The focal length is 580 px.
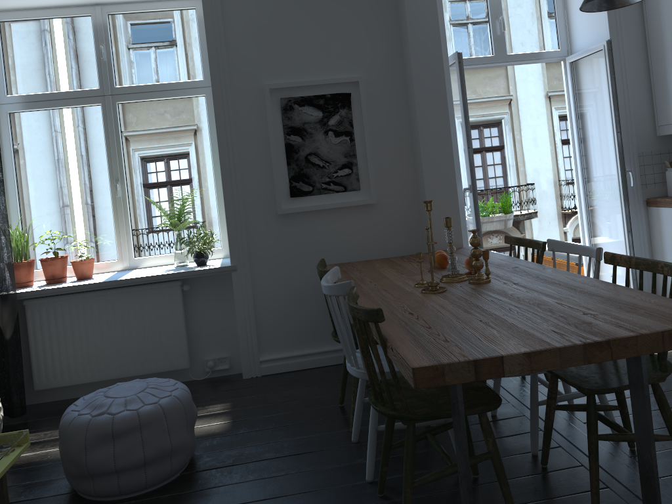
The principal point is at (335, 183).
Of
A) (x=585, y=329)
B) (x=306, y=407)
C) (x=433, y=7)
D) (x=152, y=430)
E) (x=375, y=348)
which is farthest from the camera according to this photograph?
(x=433, y=7)

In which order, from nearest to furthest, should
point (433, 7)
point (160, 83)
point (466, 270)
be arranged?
1. point (466, 270)
2. point (433, 7)
3. point (160, 83)

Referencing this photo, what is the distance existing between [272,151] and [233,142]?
262 mm

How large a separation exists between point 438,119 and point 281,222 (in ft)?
4.17

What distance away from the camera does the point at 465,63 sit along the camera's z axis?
4.64 meters

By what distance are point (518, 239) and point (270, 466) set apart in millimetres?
1805

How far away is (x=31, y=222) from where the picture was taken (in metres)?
4.21

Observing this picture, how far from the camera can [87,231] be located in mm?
4257

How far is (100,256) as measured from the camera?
4.27 metres

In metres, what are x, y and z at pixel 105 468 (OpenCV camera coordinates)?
(-0.97, 1.20, 2.42)

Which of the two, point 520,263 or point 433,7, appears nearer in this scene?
point 520,263

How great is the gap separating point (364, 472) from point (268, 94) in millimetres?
2410

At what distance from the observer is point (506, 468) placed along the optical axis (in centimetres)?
238

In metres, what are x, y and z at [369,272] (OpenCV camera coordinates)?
(0.19, 0.51, 3.30)

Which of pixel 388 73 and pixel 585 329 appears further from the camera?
pixel 388 73

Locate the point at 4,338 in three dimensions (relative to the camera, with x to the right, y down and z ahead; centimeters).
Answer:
(-205, 96, 356)

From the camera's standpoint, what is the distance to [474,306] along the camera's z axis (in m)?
2.23

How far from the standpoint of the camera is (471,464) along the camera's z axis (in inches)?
78.5

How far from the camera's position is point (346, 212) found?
402 cm

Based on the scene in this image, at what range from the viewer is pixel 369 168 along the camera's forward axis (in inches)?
158

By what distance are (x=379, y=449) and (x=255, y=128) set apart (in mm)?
2185

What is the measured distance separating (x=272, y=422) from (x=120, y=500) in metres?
0.87

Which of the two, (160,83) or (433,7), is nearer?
(433,7)
